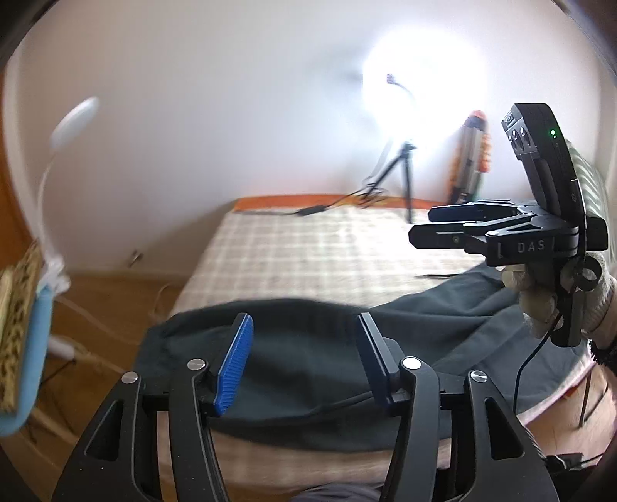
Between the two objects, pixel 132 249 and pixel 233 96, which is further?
pixel 132 249

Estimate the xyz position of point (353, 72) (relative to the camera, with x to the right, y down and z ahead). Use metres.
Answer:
(0.121, -0.453, 0.443)

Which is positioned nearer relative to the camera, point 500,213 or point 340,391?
point 500,213

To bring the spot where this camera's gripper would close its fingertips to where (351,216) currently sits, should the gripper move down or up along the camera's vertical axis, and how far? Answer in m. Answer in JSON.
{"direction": "up", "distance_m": 0.138}

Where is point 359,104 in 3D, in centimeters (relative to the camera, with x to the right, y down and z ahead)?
(13.9, -38.6, 49.6)

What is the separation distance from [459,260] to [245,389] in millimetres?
475

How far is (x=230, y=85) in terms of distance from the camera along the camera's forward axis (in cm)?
46.4

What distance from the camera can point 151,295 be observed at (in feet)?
2.62

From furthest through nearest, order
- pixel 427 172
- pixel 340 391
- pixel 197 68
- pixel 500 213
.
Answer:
1. pixel 427 172
2. pixel 197 68
3. pixel 340 391
4. pixel 500 213

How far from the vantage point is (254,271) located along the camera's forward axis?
426 millimetres

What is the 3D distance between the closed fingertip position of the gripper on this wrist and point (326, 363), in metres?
0.17

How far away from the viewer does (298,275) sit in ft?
1.36

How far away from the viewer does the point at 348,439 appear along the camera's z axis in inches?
7.85

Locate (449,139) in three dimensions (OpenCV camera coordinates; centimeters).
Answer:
(42.7, -34.7, 54.0)

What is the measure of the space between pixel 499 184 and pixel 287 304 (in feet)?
2.76

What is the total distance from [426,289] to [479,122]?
1.714ft

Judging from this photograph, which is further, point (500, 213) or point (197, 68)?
point (197, 68)

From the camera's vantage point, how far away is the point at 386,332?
0.31 metres

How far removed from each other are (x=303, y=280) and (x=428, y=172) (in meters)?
0.52

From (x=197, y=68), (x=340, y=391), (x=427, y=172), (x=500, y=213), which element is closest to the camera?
(x=500, y=213)

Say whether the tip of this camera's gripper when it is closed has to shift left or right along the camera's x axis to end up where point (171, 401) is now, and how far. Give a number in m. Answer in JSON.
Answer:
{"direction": "left", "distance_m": 0.041}

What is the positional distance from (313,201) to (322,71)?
35.1cm

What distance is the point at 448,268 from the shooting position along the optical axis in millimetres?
420

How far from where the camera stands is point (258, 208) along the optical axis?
615 mm

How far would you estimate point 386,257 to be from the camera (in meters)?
0.45

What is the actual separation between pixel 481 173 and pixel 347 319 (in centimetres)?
62.1

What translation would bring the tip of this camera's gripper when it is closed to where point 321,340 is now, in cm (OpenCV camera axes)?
(2.3, 7.3, 17.0)
